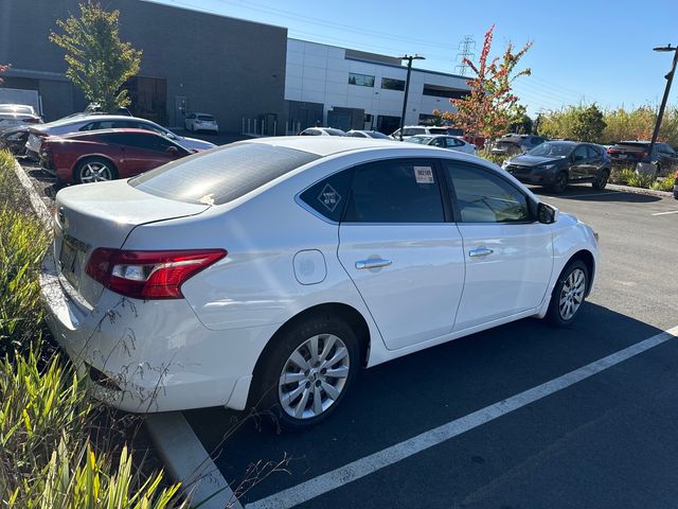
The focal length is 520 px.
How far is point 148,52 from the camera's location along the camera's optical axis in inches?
1480

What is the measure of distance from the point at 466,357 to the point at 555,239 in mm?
1327

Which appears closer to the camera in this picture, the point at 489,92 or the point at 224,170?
the point at 224,170

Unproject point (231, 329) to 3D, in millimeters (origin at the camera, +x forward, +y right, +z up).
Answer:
(2586, -540, -375)

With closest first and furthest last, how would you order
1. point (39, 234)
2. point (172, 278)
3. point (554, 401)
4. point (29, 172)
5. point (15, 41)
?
1. point (172, 278)
2. point (554, 401)
3. point (39, 234)
4. point (29, 172)
5. point (15, 41)

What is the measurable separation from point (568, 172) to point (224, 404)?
53.4 feet

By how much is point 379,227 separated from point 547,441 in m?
1.71

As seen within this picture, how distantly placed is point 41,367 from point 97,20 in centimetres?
1956

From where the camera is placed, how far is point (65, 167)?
9.52 metres

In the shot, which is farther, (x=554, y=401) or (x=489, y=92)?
(x=489, y=92)

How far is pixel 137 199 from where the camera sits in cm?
302

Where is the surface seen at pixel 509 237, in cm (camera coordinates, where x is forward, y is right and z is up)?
(403, 133, 14)

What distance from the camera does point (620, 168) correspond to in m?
22.2

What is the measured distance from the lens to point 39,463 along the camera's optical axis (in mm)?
2152

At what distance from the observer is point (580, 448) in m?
3.20

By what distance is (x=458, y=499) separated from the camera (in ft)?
8.84

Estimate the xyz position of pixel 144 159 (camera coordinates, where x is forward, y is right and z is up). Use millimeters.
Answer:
(10250, -3867, 1886)

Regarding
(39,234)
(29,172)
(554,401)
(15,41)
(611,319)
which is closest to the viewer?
(554,401)

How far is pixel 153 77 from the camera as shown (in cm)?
3853

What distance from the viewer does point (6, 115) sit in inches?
659

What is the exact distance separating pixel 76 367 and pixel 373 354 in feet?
5.61

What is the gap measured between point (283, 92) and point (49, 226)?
136 ft

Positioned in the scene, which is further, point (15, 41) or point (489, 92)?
point (15, 41)
